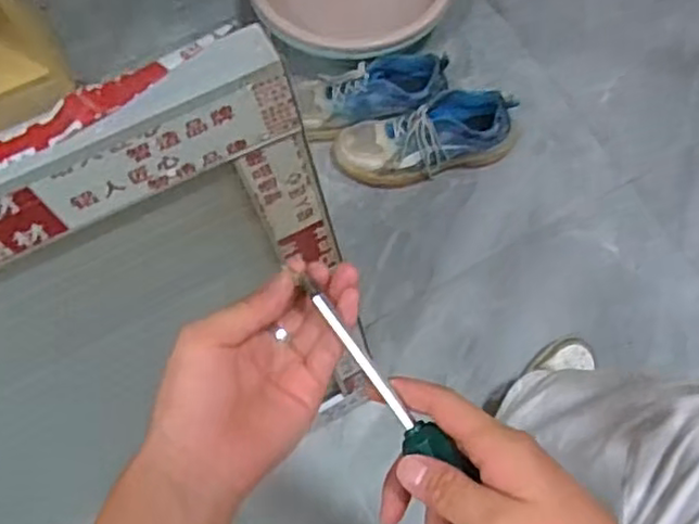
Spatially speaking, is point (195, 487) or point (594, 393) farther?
point (594, 393)

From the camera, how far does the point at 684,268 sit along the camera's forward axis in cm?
104.3

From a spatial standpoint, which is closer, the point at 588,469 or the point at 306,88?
the point at 588,469

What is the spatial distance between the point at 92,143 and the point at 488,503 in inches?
10.96

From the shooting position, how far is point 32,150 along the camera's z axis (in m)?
0.407

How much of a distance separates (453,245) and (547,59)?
15.08 inches

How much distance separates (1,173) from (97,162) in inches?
1.85

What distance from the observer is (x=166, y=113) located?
41.8cm

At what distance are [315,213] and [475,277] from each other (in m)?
0.540

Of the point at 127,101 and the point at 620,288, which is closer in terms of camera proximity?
the point at 127,101

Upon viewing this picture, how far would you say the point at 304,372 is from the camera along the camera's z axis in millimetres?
402

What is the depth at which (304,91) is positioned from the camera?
44.48 inches

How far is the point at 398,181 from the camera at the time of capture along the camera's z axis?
1.119m

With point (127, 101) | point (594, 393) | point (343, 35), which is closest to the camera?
point (127, 101)

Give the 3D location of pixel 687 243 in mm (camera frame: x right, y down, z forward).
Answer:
(508, -28, 1054)

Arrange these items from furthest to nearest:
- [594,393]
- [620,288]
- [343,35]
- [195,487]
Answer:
[343,35]
[620,288]
[594,393]
[195,487]

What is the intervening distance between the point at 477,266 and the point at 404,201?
0.162 m

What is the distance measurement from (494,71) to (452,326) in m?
0.439

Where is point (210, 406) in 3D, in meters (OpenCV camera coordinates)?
(-0.068, 0.071, 0.367)

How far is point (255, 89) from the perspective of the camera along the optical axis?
1.405ft

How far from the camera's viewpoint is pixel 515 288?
104.6 centimetres

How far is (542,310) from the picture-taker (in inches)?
40.63

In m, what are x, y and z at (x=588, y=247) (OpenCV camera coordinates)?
(0.356, -0.021, 1.056)
